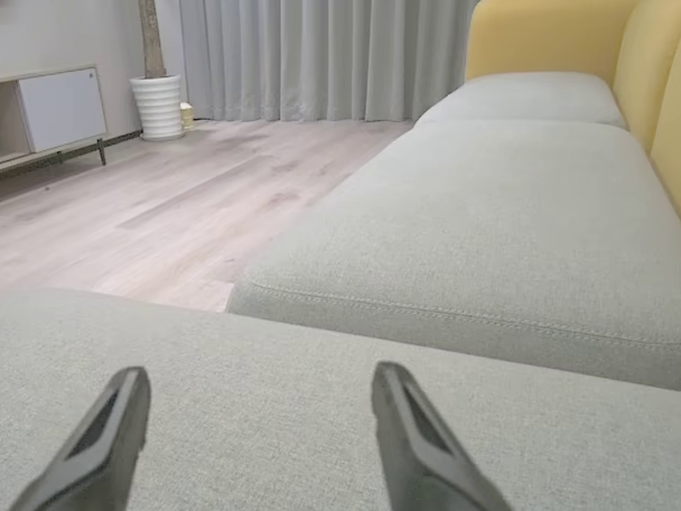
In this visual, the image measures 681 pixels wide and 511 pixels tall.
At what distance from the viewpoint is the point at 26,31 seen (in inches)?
108.88

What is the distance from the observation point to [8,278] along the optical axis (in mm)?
1536

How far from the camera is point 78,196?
2362 millimetres

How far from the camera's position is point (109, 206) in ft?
7.274

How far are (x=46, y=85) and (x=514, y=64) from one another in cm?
213.9

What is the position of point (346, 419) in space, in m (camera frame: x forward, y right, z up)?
(0.361, 0.005, -0.109)

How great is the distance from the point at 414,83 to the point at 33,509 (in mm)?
3922

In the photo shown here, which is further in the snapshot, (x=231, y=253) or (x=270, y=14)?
(x=270, y=14)

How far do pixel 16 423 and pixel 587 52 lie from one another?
2.758m

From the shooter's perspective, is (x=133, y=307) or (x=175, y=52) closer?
(x=133, y=307)

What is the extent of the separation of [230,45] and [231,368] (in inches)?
157.98

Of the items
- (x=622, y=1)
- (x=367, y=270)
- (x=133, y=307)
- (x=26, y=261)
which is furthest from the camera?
(x=622, y=1)

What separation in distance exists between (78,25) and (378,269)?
3123mm

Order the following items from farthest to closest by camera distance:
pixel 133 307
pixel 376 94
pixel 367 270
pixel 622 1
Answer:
pixel 376 94, pixel 622 1, pixel 367 270, pixel 133 307

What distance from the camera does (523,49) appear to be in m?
2.731

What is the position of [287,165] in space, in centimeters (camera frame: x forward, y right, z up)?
(282.6, -27.0, 44.2)

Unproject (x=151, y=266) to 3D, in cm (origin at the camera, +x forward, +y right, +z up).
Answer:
(161.6, -56.7, -2.8)

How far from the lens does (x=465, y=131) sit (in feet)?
4.521

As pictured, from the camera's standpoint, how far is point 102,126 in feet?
9.388

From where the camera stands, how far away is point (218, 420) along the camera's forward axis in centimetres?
35.7

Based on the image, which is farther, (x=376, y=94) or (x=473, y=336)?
(x=376, y=94)

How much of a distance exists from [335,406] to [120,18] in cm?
363.9

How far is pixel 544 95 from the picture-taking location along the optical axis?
196.6cm
